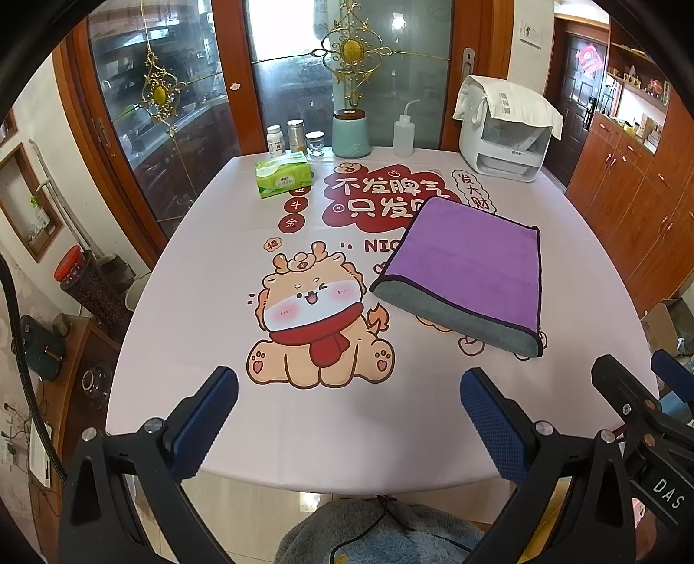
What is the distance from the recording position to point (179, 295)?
17.29 inches

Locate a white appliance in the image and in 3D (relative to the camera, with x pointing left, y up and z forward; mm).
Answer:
(505,134), at (-454, 450, 551)

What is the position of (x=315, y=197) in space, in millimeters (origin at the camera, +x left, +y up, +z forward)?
(70, 225, 594)

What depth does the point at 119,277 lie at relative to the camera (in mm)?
1150

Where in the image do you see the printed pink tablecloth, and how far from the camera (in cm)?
[216, 269], 47.2 cm

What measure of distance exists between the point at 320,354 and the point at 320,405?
74 mm

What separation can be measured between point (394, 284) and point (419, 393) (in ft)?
0.551

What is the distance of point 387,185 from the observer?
0.618m

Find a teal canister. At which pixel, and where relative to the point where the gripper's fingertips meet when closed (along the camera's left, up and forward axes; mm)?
(351, 134), offset (-18, 478, 516)

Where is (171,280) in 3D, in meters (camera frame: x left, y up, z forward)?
(0.353, 0.027, 0.462)

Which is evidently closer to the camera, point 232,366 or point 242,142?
point 232,366

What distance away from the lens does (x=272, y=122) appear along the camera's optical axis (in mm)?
729

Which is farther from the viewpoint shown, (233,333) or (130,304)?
(130,304)

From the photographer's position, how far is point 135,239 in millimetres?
1052

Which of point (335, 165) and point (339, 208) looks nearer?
point (339, 208)

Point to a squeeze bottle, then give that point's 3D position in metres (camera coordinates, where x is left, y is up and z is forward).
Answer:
(402, 132), at (-0.167, 0.468, 0.658)

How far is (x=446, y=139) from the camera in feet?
2.475

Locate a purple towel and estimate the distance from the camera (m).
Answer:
[469, 265], 0.450 m

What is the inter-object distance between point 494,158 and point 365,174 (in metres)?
0.396

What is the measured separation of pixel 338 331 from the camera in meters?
0.387

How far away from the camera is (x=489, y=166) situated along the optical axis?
654 mm

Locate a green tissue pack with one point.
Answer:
(283, 175)

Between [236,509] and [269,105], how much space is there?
1.486m
